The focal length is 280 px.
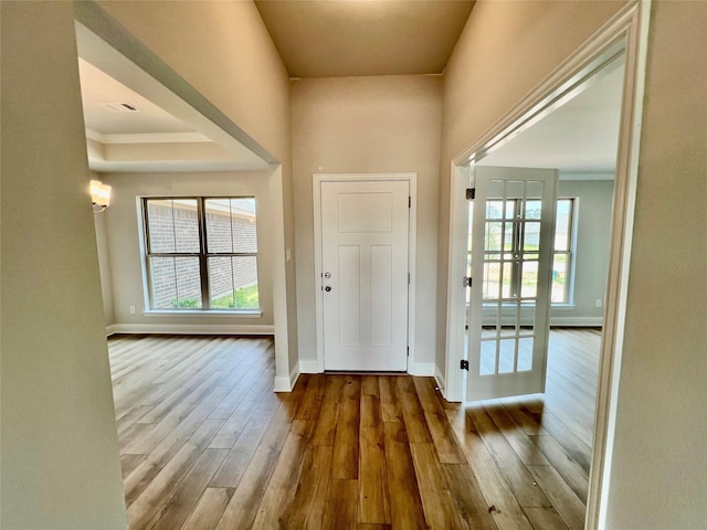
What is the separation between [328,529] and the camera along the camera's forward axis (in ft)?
4.38

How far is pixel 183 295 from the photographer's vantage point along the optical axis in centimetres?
425

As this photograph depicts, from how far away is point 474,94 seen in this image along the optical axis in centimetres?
183

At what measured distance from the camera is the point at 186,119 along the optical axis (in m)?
1.57

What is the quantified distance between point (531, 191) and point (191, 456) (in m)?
3.11

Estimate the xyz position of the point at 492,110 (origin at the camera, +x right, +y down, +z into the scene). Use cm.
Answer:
(78, -87, 158)

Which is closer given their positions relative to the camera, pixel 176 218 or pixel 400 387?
pixel 400 387

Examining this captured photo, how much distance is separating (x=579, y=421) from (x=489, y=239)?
1540 millimetres

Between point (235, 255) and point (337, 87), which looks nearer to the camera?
point (337, 87)

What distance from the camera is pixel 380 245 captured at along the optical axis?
2.77 meters

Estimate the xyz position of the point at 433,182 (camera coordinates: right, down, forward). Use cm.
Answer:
(76, -78, 268)

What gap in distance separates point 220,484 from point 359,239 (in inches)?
81.6

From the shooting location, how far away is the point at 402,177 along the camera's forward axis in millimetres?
2670

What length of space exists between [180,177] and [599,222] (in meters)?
6.38

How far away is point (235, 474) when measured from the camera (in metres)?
1.67

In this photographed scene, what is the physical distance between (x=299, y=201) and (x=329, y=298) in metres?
1.01

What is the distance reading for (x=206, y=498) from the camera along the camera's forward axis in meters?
1.51

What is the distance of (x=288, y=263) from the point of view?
8.52 feet

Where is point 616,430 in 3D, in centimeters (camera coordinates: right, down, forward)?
(75, 47, 80)

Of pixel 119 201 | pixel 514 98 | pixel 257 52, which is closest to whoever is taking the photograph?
pixel 514 98

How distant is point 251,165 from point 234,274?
1620 millimetres

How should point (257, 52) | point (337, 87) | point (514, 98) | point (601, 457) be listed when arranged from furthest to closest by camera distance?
point (337, 87) → point (257, 52) → point (514, 98) → point (601, 457)

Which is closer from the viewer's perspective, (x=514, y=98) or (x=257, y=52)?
(x=514, y=98)
